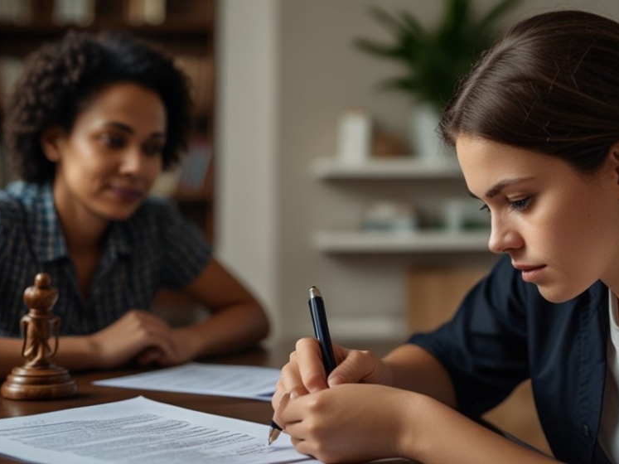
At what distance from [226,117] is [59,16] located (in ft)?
2.87

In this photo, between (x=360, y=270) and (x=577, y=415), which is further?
(x=360, y=270)

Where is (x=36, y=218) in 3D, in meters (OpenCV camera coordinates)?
(-0.54, -0.03, 1.74)

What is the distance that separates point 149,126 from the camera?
72.3 inches

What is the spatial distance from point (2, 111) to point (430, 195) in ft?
6.54

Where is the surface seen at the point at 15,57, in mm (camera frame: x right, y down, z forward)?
(-1362, -808, 4068)

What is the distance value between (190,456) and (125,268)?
1063 mm

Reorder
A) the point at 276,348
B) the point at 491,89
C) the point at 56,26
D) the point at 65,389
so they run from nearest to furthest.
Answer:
the point at 491,89 → the point at 65,389 → the point at 276,348 → the point at 56,26

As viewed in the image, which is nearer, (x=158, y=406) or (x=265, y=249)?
(x=158, y=406)

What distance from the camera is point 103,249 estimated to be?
1858 millimetres

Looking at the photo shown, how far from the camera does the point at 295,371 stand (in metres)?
1.02

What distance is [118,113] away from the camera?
182cm

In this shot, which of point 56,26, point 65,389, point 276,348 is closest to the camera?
point 65,389

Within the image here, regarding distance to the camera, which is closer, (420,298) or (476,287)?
(476,287)

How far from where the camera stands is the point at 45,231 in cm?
173

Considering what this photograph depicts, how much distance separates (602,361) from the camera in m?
1.07

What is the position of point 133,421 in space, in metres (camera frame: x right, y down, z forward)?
(-0.20, 0.22, 1.01)

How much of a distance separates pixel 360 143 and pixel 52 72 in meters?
2.18

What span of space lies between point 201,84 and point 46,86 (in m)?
2.22

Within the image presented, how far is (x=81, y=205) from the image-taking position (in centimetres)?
183

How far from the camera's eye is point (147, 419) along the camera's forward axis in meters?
1.03

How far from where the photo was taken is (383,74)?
4041 millimetres

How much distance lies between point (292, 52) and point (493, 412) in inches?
71.1
